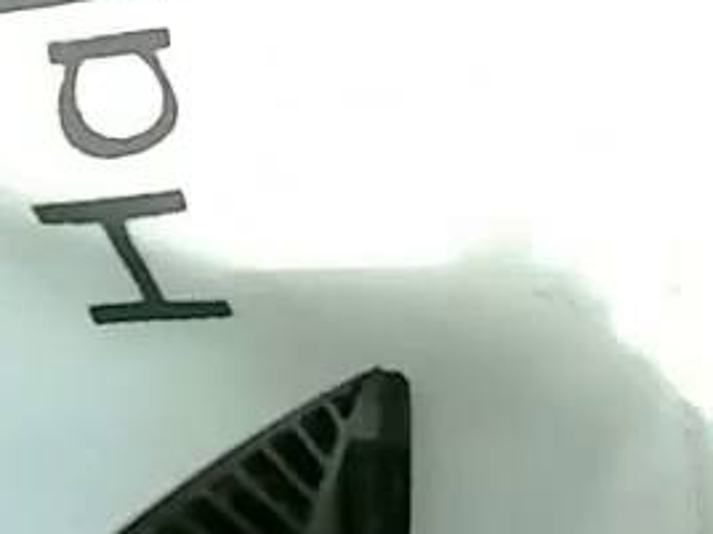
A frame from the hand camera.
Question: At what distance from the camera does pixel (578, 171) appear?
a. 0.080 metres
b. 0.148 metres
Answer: b. 0.148 metres

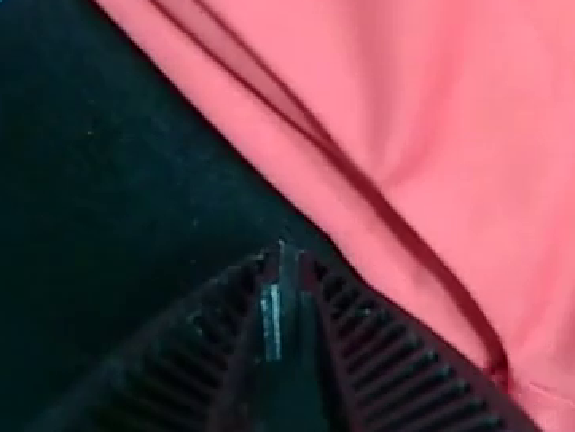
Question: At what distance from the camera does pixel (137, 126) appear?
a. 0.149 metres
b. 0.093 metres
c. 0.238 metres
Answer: a. 0.149 metres

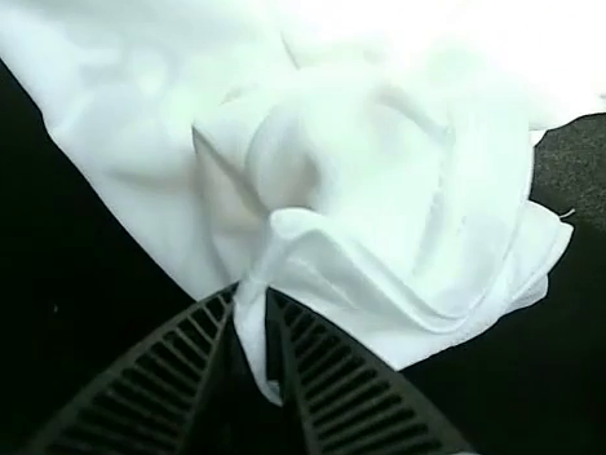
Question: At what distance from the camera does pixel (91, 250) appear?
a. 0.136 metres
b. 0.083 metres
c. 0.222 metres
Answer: c. 0.222 metres

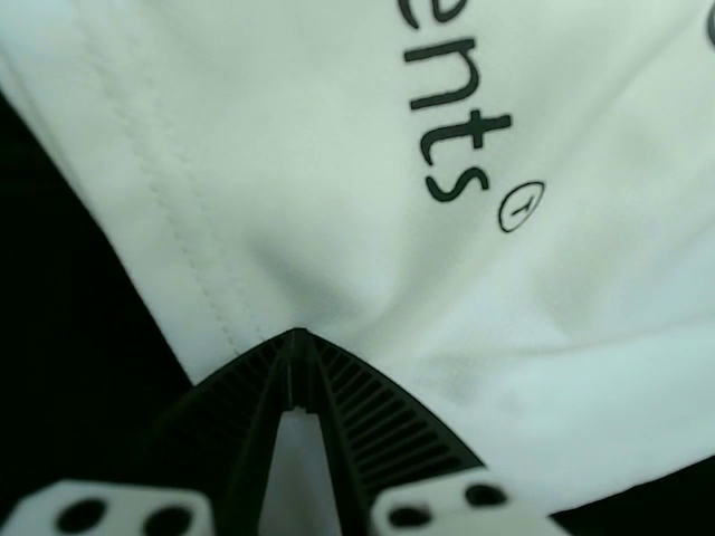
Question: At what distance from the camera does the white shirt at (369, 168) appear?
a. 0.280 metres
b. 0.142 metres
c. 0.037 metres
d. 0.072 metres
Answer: b. 0.142 metres

